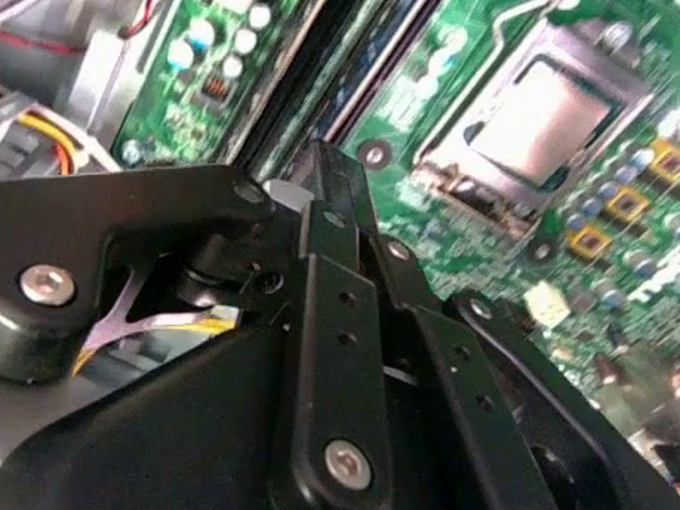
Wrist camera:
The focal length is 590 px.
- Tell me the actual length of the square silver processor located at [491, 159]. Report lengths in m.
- 0.066 m
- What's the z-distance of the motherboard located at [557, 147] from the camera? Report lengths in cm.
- 19.1 cm
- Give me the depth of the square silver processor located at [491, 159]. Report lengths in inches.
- 7.7 in
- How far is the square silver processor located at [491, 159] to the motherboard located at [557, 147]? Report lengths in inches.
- 0.8 in
